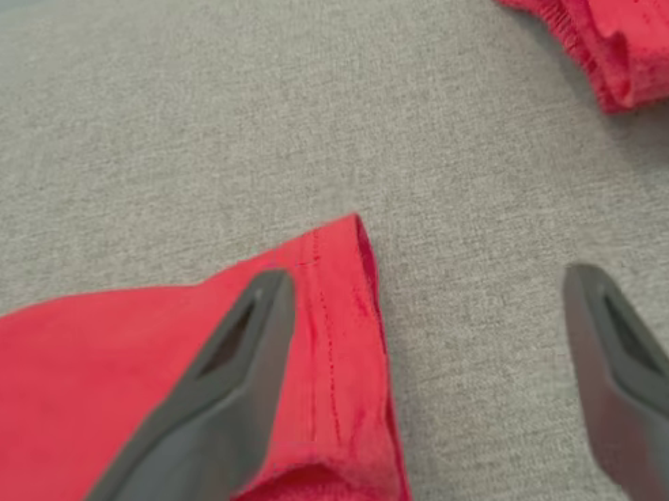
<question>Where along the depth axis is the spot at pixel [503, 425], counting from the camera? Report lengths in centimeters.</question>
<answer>16.5 centimeters</answer>
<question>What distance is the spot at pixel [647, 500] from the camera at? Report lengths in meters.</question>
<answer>0.073 meters</answer>
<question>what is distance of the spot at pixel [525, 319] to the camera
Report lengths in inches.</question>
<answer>7.0 inches</answer>
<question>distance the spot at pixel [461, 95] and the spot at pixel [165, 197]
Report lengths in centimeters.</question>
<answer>11.0 centimeters</answer>
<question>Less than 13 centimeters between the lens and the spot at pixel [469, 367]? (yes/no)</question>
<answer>no</answer>
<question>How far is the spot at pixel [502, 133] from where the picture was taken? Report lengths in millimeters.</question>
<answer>217 millimeters</answer>
